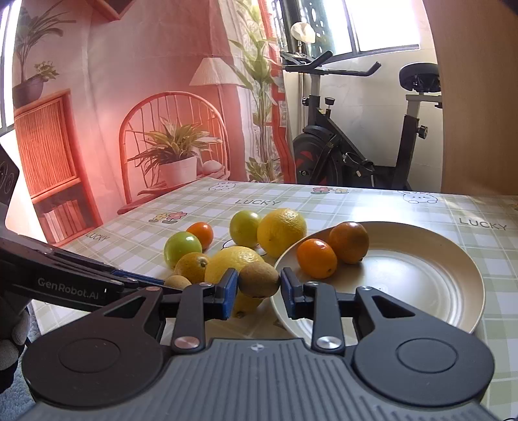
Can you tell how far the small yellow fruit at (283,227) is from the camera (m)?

Seen from the camera, the small yellow fruit at (283,227) lies at a depth of 0.252m.

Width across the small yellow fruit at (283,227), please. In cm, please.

The width across the small yellow fruit at (283,227) works out to 5.6cm.

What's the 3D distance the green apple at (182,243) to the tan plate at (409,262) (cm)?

The vector from the green apple at (182,243) to the tan plate at (409,262) has a length of 24.7cm.

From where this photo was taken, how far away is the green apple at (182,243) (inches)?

The green apple at (182,243) has a depth from the camera of 10.3in.

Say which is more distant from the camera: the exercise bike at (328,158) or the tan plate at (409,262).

When the exercise bike at (328,158) and the tan plate at (409,262) are compared by camera distance, the farther is the exercise bike.

